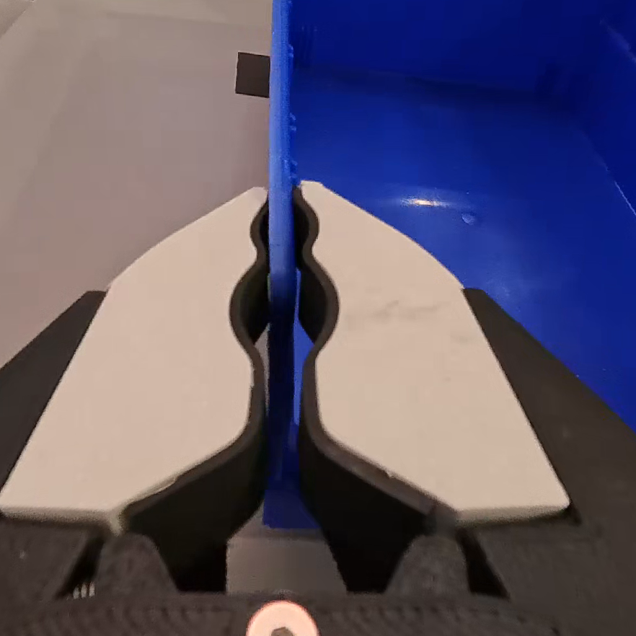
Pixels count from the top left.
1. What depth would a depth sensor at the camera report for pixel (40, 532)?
The scene depth at pixel (40, 532) is 2.5 inches.
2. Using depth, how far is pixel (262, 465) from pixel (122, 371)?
In the real scene, pixel (262, 465) and pixel (122, 371) are separated by 0.9 inches, point to point.
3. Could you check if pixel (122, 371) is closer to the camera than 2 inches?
No.
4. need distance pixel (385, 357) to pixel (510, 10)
The distance from pixel (385, 357) to pixel (510, 10) is 12.6 inches.
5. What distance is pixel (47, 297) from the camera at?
The distance from the camera to pixel (47, 297) is 8.4 inches.
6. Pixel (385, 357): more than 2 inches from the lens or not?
Yes.
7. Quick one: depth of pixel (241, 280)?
As far as I can tell, pixel (241, 280) is 3.7 inches from the camera.
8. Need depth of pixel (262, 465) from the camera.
The range from the camera to pixel (262, 465) is 3.2 inches.
